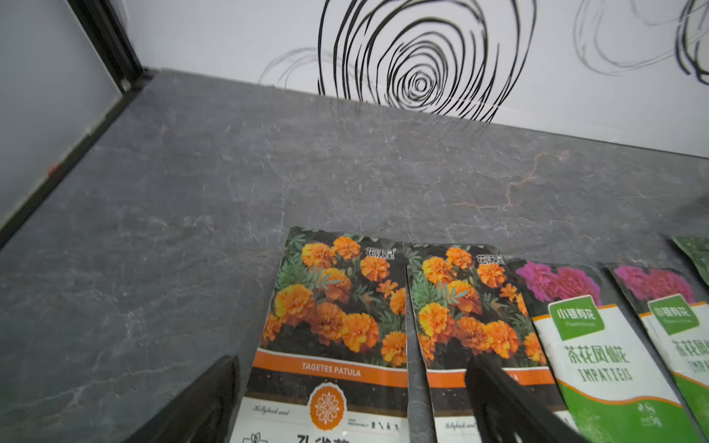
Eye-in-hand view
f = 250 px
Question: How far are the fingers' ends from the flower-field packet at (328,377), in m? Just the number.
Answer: 0.094

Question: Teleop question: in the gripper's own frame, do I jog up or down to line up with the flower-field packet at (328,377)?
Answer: down

